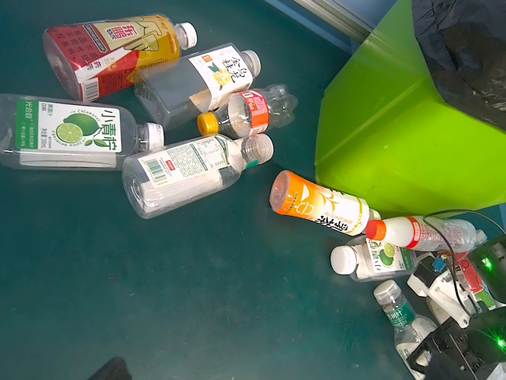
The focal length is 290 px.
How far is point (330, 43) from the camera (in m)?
0.631
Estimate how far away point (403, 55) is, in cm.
36.2
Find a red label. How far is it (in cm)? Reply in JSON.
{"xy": [415, 224], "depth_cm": 45.0}
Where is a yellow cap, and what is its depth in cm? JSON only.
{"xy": [207, 122], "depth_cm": 38.8}
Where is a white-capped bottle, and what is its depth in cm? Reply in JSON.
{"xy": [49, 133], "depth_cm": 29.8}
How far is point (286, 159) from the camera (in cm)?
48.1
